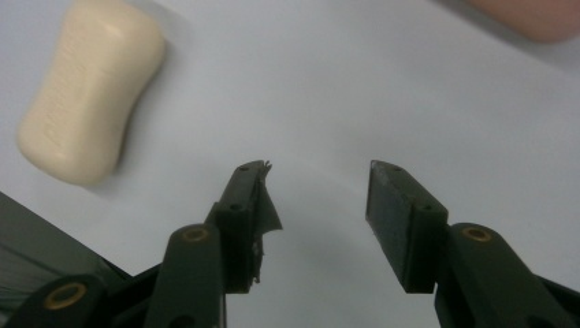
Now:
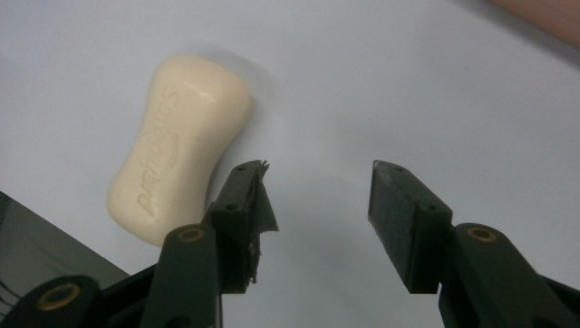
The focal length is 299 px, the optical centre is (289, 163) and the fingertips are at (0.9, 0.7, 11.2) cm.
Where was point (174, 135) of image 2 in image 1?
[82, 68]
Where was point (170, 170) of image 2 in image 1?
[77, 101]
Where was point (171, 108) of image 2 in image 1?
[80, 42]
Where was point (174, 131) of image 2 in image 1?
[82, 63]
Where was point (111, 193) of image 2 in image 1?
[20, 127]
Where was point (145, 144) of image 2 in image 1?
[54, 76]
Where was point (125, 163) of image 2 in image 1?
[35, 98]
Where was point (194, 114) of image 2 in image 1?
[102, 46]
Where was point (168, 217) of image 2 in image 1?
[76, 151]
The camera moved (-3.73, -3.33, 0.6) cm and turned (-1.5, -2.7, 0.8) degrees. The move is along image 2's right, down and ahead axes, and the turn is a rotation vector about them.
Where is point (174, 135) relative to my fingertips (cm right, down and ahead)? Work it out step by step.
In image 1: (82, 68)
Lens distortion: small
With the camera's turn undone = (82, 68) rotated by (1.5, 2.7, -0.8) degrees = (99, 65)
Parallax in x = 99 − 174 = -75 px
Pixels from centre = 99 − 289 = -190 px
Depth = (focal length × move right − pixels from centre × move ahead) ÷ parallax = (299 × (-3.73) − (-190) × 0.6) ÷ (-75) = (-1115.27 − (-114)) ÷ (-75) = -1001.27 ÷ (-75) = 13.4 cm
Right of the camera = (x − centre x) × depth ÷ focal length = (174 − 289) × 13.4 ÷ 299 = -5.2 cm
Down from the camera = (y − centre y) × depth ÷ focal length = (135 − 163) × 13.4 ÷ 299 = -1.3 cm
Offset = (right, down, depth) − fingertips = (-5.2, -1.3, 13.4) − (0.9, 0.7, 11.2) = (-6.1, -2.0, 2.2) cm
Would closing now pinch that exact spot? no
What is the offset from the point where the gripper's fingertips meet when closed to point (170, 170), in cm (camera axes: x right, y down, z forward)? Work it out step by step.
In image 1: (77, 101)
Lens distortion: small
With the camera's turn undone = (77, 101) rotated by (1.5, 2.7, -0.8) degrees = (96, 98)
Parallax in x = 96 − 170 = -74 px
Pixels from centre = 96 − 289 = -193 px
Depth = (focal length × move right − pixels from centre × move ahead) ÷ parallax = (299 × (-3.73) − (-193) × 0.6) ÷ (-74) = (-1115.27 − (-115.8)) ÷ (-74) = -999.47 ÷ (-74) = 13.5 cm
Right of the camera = (x − centre x) × depth ÷ focal length = (170 − 289) × 13.5 ÷ 299 = -5.4 cm
Down from the camera = (y − centre y) × depth ÷ focal length = (170 − 163) × 13.5 ÷ 299 = 0.3 cm
Offset = (right, down, depth) − fingertips = (-5.4, 0.3, 13.5) − (0.9, 0.7, 11.2) = (-6.3, -0.4, 2.3) cm
Would closing now pinch that exact spot? no
